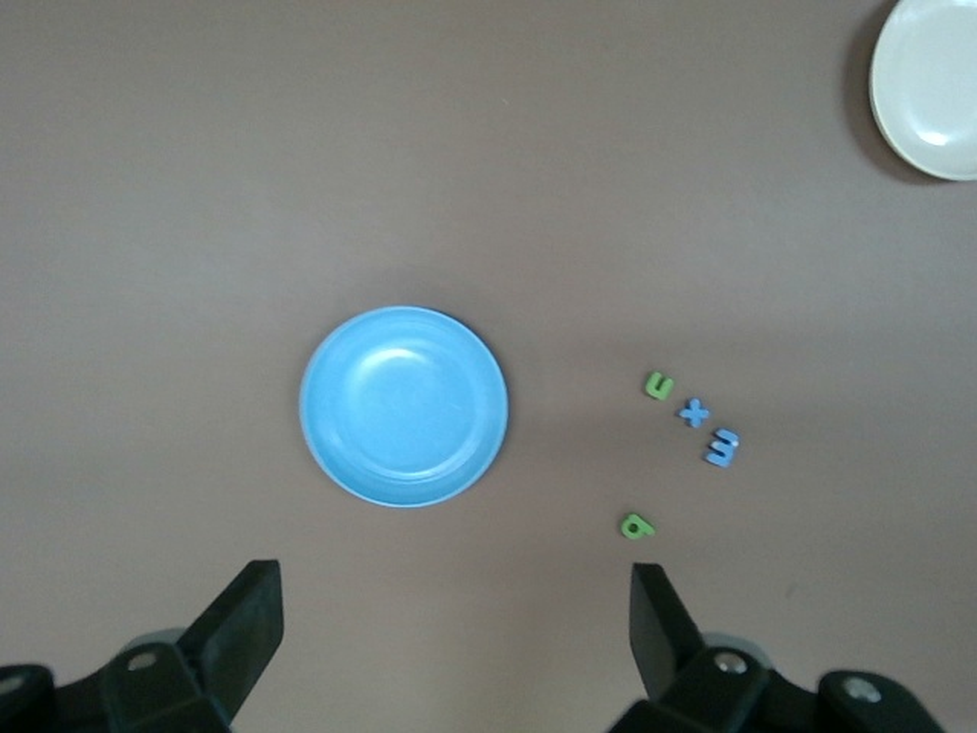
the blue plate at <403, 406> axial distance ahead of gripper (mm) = 433
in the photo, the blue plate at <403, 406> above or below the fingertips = above
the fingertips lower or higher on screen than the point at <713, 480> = lower
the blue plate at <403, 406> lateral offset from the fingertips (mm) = left: 81
